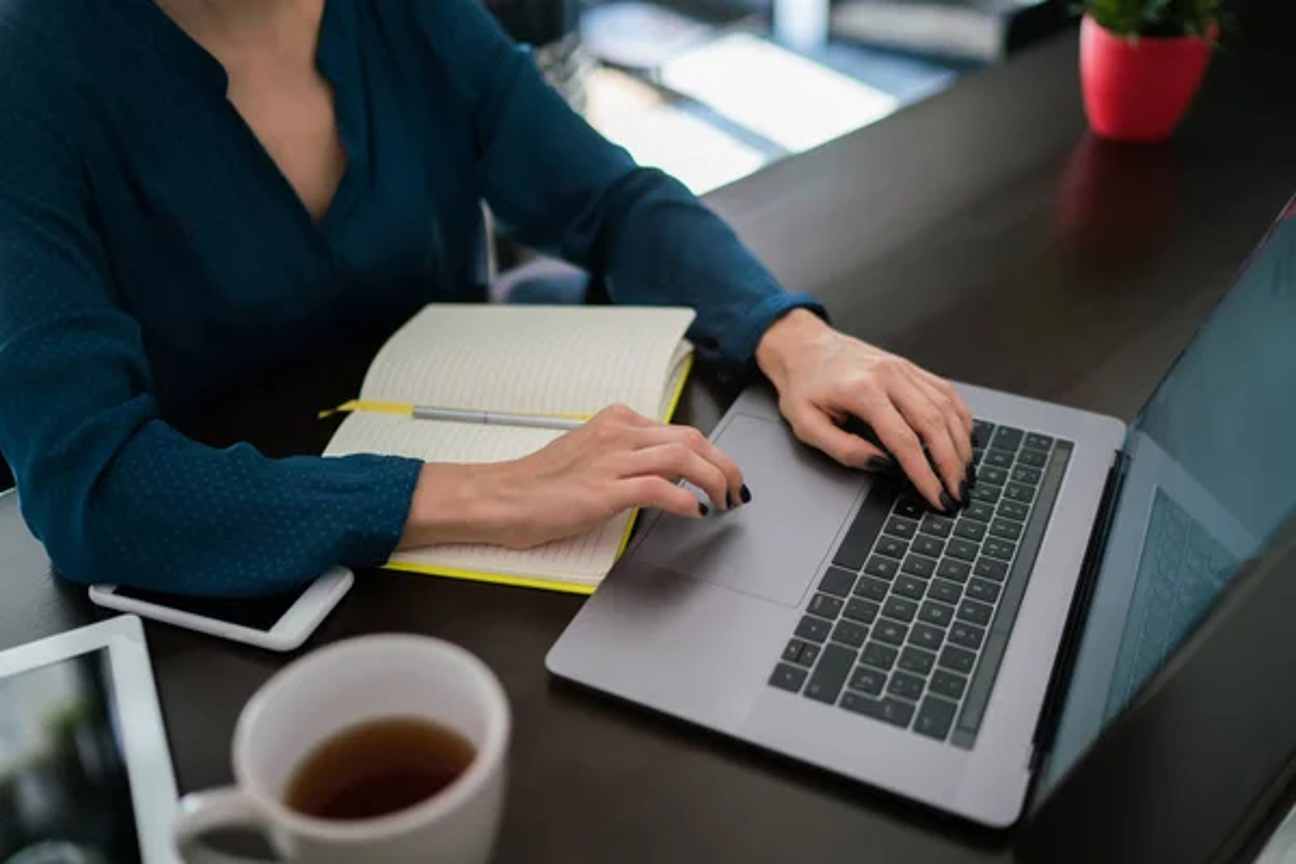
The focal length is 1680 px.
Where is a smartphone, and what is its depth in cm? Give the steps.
Position in the image: (238, 612)
Endpoints: (91, 601), (331, 610)
Span in the image = √((331 - 91)² + (610 - 601)²) = 240 px
Actual span ≈ 13.4 cm
Depth = focal length · actual span / span in the image = 1680 · 13.4 / 240 = 93.8 cm
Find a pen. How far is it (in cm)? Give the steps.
Position in the image: (500, 417)
Endpoints: (413, 413), (584, 422)
Span in the image = √((584 - 413)² + (422 - 413)²) = 171 px
Actual span ≈ 10.8 cm
Depth = focal length · actual span / span in the image = 1680 · 10.8 / 171 = 106.1 cm
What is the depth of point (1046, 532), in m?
0.985
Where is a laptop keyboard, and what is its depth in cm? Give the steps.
Position in the image: (929, 595)
Endpoints: (843, 707), (1046, 439)
Span in the image = √((1046 - 843)² + (707 - 439)²) = 336 px
Actual span ≈ 18.6 cm
Depth = focal length · actual span / span in the image = 1680 · 18.6 / 336 = 93.0 cm
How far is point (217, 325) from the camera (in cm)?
116.9
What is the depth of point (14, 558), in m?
1.002
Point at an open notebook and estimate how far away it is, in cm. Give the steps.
Position in the image: (519, 387)
Endpoints: (325, 452), (692, 318)
Span in the image = √((692 - 325)² + (452 - 318)²) = 391 px
Actual span ≈ 25.5 cm
Depth = focal length · actual span / span in the image = 1680 · 25.5 / 391 = 109.6 cm
